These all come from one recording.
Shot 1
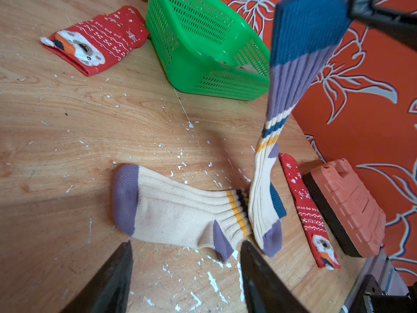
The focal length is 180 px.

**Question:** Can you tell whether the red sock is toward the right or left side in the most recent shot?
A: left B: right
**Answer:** B: right

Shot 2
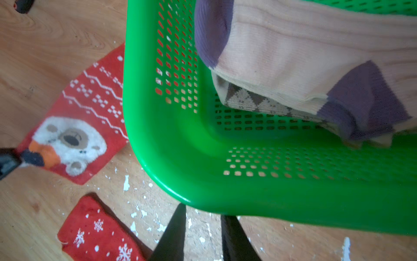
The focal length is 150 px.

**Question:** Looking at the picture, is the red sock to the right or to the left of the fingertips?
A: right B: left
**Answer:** B: left

